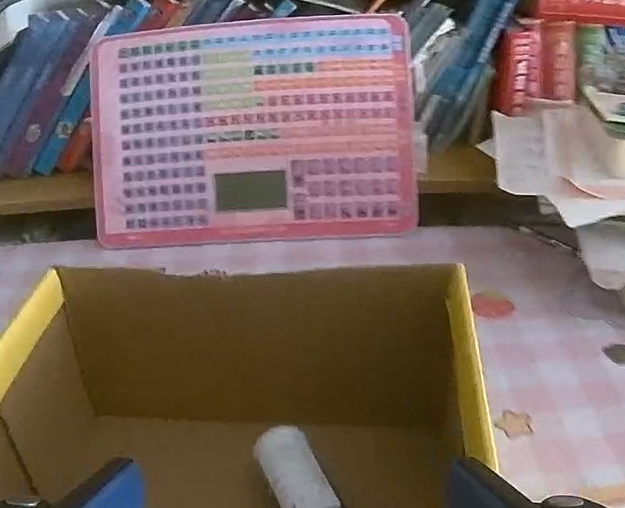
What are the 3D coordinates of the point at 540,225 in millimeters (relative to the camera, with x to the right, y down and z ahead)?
(233, -32, 641)

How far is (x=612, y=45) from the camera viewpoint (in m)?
0.685

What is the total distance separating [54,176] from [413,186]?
1.364 ft

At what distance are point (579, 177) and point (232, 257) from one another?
32.4cm

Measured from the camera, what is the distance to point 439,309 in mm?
360

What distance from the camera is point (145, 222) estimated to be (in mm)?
642

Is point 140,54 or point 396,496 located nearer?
point 396,496

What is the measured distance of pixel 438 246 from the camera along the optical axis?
2.021 feet

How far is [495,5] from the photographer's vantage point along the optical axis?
0.649 metres

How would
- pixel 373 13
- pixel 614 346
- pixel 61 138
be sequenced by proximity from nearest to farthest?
1. pixel 614 346
2. pixel 373 13
3. pixel 61 138

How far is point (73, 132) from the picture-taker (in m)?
0.711

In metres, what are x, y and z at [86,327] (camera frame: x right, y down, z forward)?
(-0.141, 0.044, 0.389)

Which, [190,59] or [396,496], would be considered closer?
[396,496]

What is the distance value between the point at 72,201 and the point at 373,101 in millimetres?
339

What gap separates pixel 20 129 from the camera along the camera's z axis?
0.712 meters

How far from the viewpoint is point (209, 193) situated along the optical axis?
2.096 ft

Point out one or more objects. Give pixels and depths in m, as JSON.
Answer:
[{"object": "yellow box", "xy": [466, 361], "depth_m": 0.289}]

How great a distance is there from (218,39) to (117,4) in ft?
0.439
